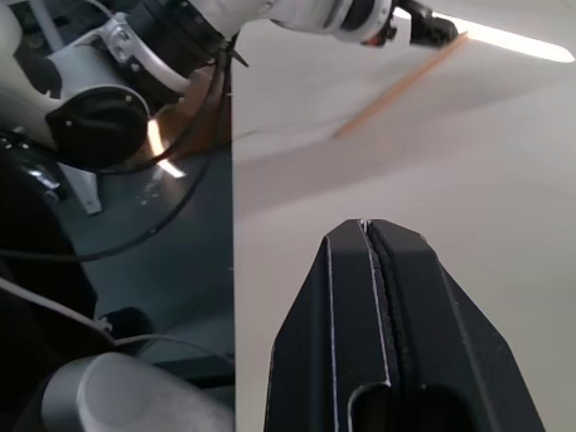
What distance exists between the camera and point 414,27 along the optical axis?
449 mm

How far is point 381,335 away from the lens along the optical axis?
0.208 feet

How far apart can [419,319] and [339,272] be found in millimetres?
13

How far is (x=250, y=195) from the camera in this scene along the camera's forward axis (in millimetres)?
399

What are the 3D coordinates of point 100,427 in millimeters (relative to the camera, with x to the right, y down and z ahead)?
(-147, 166, 390)

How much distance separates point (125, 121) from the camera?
0.33 m

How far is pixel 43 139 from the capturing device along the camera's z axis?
0.32 meters

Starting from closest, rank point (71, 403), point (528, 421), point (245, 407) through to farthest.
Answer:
1. point (528, 421)
2. point (245, 407)
3. point (71, 403)

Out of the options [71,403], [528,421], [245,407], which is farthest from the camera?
[71,403]

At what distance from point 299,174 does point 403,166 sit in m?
0.09

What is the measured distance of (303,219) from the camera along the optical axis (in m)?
0.37

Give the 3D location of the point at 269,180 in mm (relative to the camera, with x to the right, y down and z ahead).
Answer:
(-15, -29, 410)

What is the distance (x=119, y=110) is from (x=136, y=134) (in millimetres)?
23

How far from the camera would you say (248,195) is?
400 millimetres

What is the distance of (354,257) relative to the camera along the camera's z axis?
0.247ft

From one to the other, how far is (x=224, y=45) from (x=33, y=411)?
313 mm

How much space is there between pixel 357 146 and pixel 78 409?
30.5 cm

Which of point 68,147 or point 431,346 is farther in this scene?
point 68,147

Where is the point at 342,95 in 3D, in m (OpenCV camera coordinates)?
(0.054, -0.120, 0.486)

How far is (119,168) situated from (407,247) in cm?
32.7

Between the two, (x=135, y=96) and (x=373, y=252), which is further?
(x=135, y=96)

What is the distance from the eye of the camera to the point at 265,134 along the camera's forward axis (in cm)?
45.8

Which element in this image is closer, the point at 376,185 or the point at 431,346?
the point at 431,346
